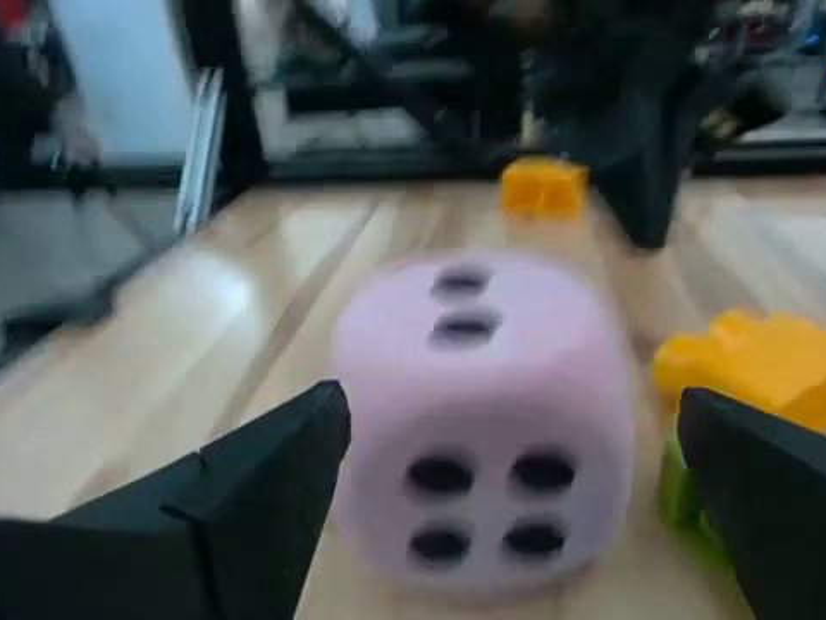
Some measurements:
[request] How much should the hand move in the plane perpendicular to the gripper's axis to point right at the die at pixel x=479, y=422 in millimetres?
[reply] left: 6 millimetres, then down: 13 millimetres
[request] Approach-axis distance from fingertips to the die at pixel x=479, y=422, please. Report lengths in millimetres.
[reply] 16 millimetres
